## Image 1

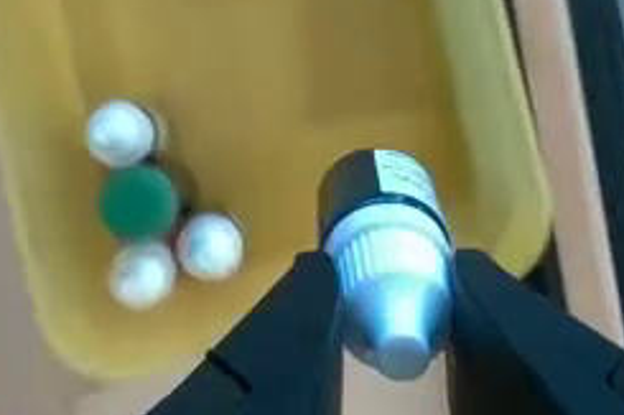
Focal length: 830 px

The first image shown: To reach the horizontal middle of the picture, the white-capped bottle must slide right.
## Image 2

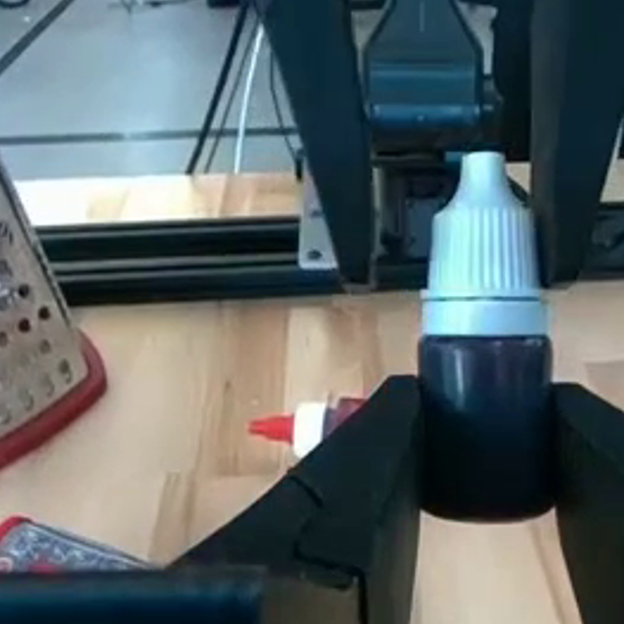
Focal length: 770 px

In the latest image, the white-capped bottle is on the right.
